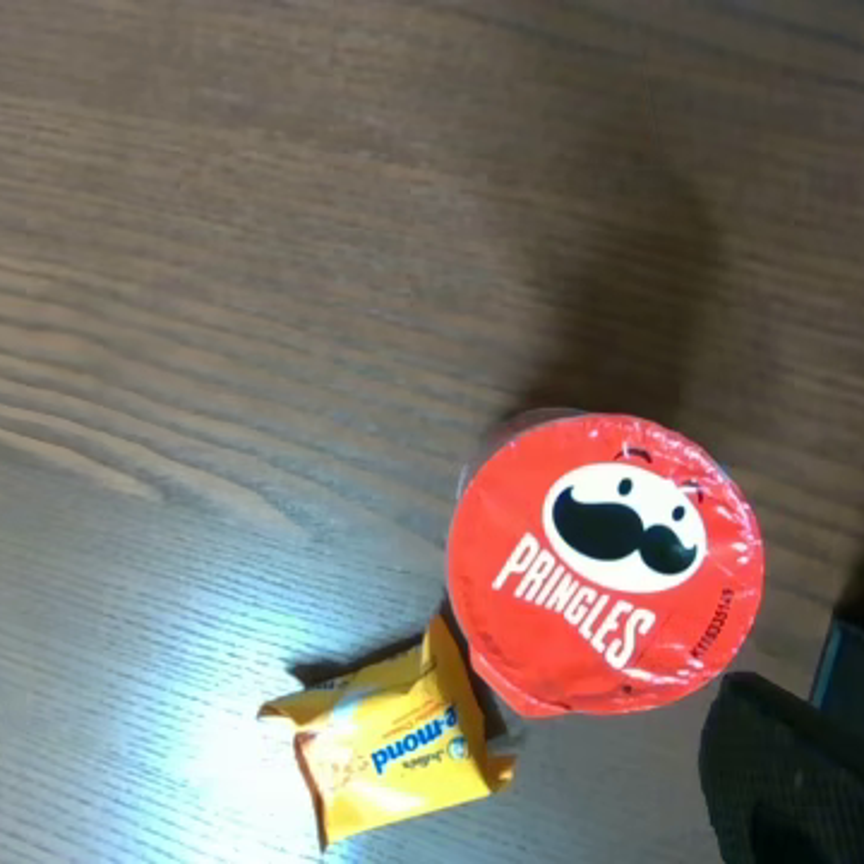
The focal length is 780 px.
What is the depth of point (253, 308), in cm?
29.2
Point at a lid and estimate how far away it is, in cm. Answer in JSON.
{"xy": [603, 550], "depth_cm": 18.1}
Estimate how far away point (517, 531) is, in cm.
18.3
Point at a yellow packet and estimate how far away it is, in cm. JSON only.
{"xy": [394, 764], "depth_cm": 26.3}
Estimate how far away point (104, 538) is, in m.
0.306
